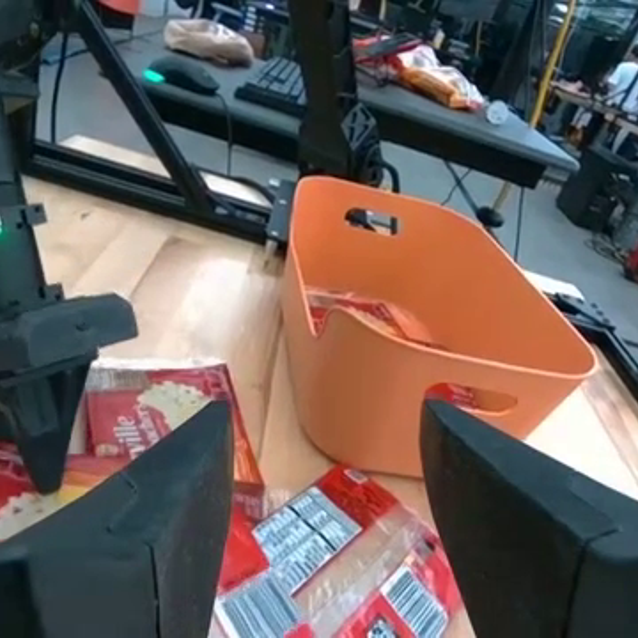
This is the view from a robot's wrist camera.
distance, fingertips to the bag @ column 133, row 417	28.5 cm
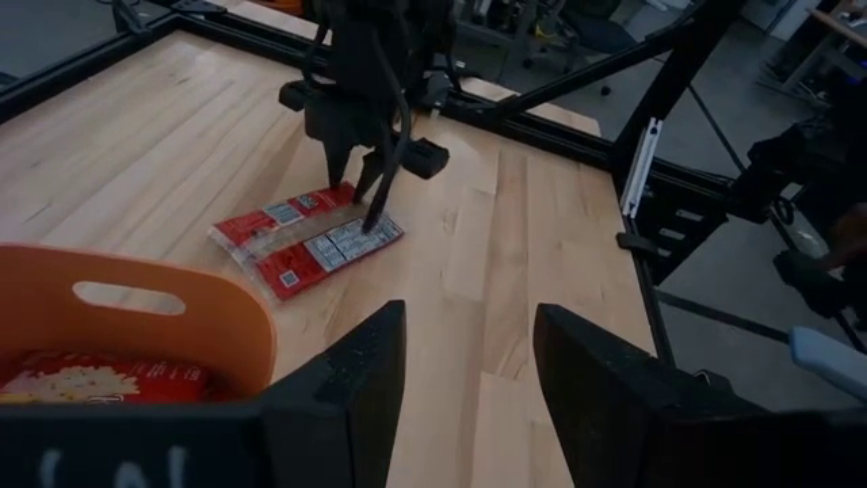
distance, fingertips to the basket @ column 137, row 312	24.3 cm
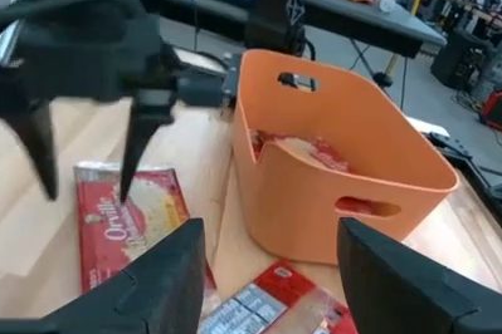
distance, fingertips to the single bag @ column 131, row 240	27.7 cm
